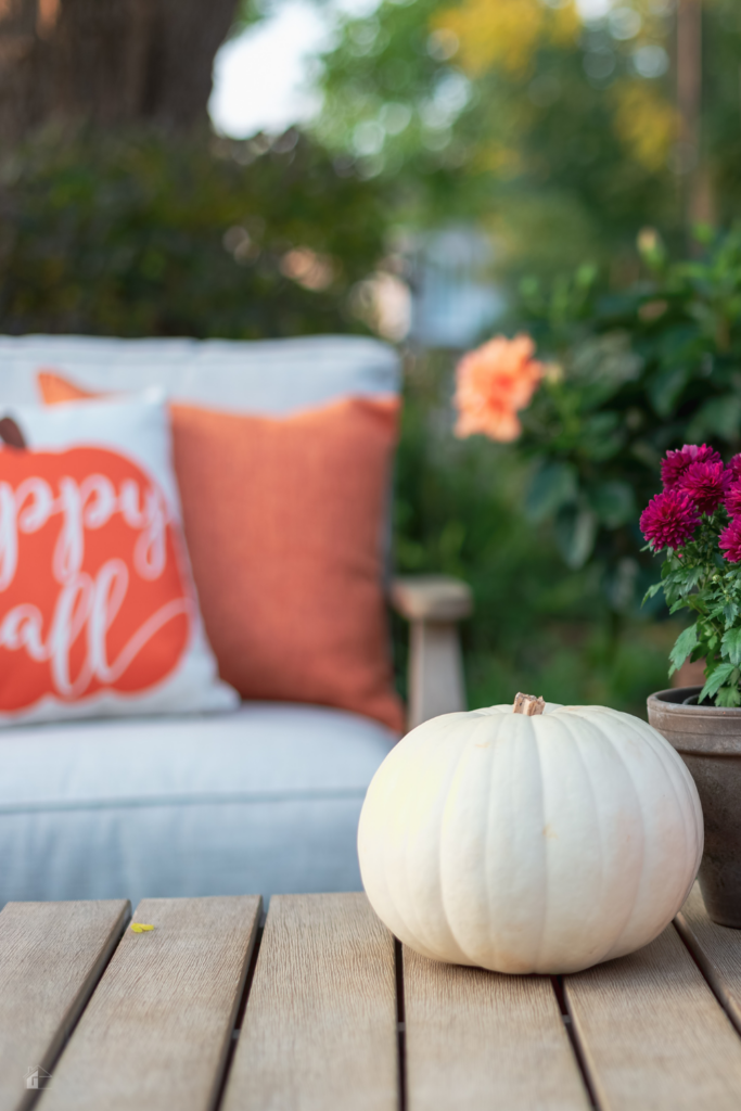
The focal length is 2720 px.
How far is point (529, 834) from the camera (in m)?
1.748
